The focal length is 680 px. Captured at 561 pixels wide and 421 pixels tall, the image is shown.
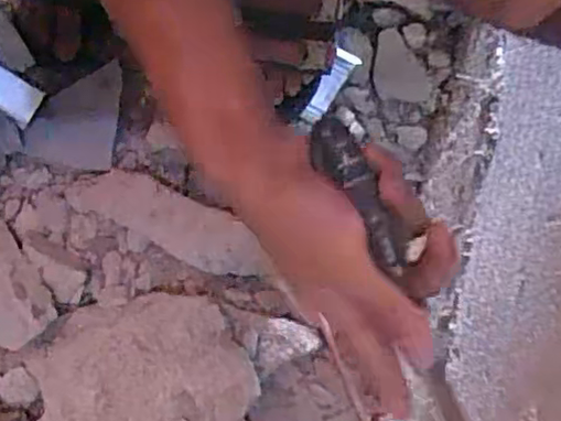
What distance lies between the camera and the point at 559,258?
1.484 ft

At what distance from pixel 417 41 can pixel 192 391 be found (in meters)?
0.389

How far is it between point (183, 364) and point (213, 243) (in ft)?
0.356

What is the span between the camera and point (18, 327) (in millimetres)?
569

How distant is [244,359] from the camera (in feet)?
2.018

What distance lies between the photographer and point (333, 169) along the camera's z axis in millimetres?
349

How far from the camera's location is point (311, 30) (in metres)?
0.594

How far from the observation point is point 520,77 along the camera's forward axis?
557mm

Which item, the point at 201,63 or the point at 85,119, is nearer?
the point at 201,63

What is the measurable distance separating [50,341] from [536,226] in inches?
15.76

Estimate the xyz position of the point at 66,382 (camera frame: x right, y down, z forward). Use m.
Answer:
(-0.191, 0.154, 0.592)

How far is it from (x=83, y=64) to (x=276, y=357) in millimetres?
329

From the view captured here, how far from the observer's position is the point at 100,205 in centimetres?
60.1

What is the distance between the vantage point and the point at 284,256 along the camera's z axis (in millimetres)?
369

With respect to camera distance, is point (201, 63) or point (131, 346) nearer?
point (201, 63)

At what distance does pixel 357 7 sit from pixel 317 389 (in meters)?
0.369

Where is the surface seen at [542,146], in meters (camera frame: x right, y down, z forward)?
(0.166, -0.045, 0.501)

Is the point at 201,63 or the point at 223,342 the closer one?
the point at 201,63

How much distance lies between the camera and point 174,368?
0.595m

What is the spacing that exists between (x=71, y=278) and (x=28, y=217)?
0.244 feet

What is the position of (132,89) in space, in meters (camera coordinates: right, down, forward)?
(-0.146, -0.118, 0.650)
